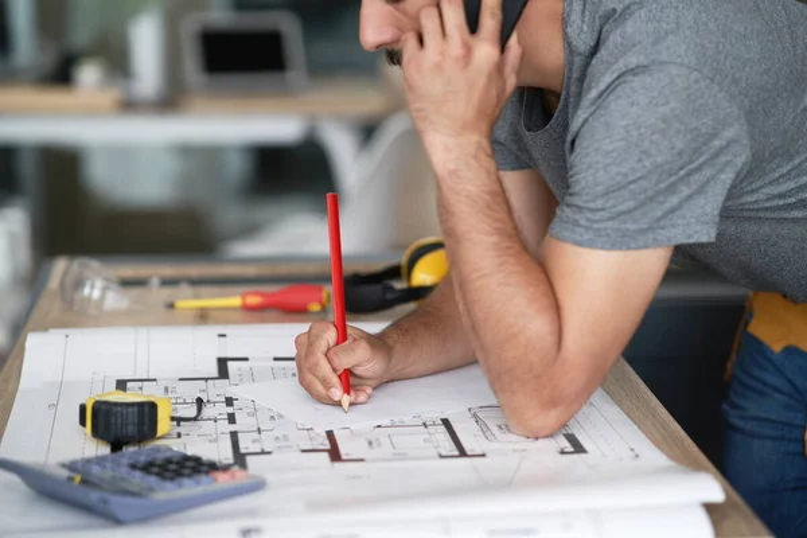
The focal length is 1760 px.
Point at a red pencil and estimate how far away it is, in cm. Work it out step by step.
Pixel: (336, 289)
Opposite edges: (331, 193), (344, 410)
Size in the image = sqrt((344 - 331)^2 + (410 - 193)^2) = 217 px
True size ≈ 18.2 cm
Distance from the camera = focal length * true size / size in the image = 1760 * 18.2 / 217 = 147.6 cm
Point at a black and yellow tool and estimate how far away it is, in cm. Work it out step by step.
Pixel: (129, 417)
Opposite edges: (78, 418), (201, 413)
Size in the image = sqrt((201 - 78)^2 + (418 - 413)^2) = 123 px
True size ≈ 9.4 cm
Distance from the camera = focal length * true size / size in the image = 1760 * 9.4 / 123 = 134.5 cm
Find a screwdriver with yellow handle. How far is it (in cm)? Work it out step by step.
Pixel: (265, 300)
Opposite edges: (168, 305), (330, 296)
Size in the image = sqrt((330 - 168)^2 + (305 - 296)^2) = 162 px
True size ≈ 15.9 cm
Distance from the camera = focal length * true size / size in the image = 1760 * 15.9 / 162 = 172.7 cm
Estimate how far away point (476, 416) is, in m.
1.43
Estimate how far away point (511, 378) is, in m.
1.39
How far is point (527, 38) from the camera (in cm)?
148.0
